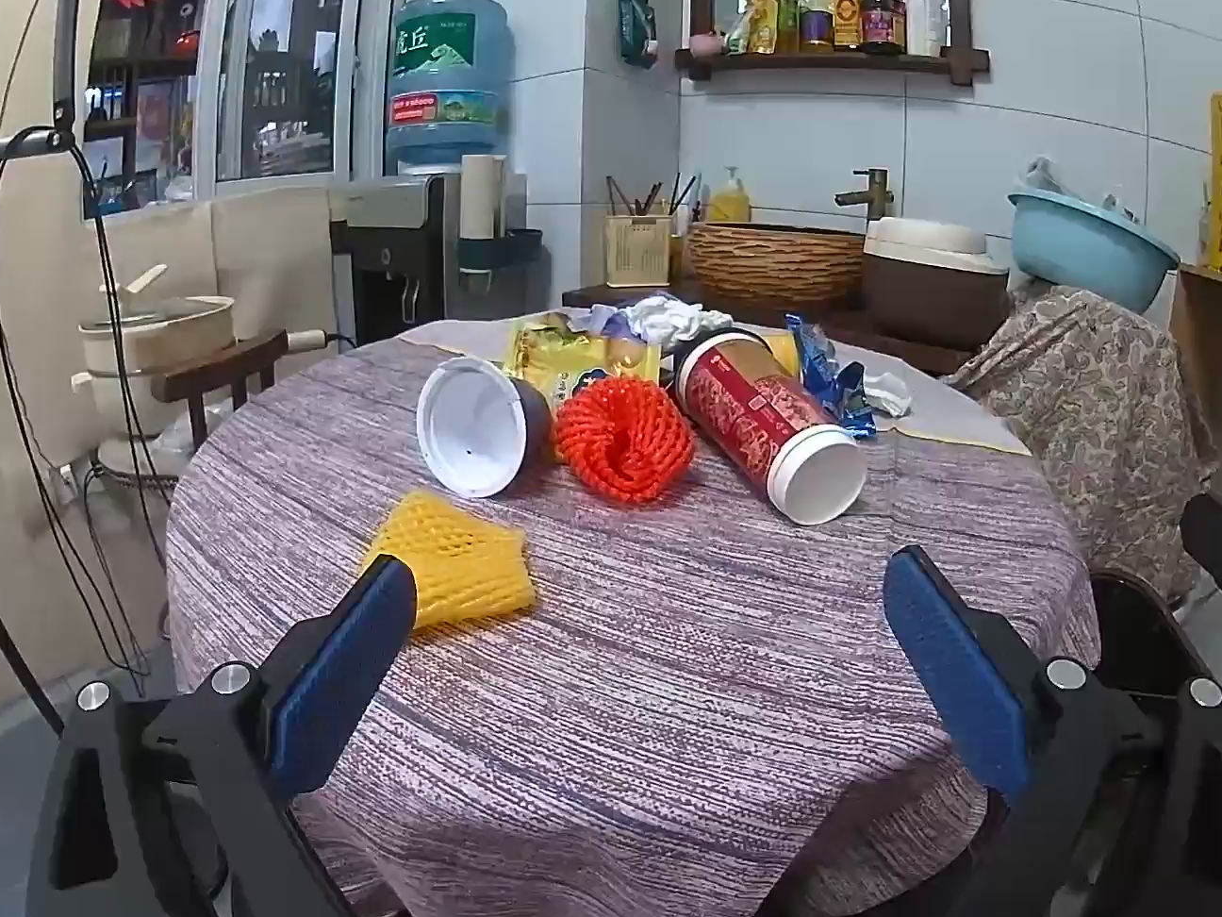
Input: Reading the photo left to right like a line of English text, do you come to the blue wrapper after or before the photo's centre?
Output: after
Input: If a robot told to pick up whichever of the blue wrapper or the tipped purple cup located at 479,428 is on the left grabbed the wrong one, which did it grab?
Output: the blue wrapper
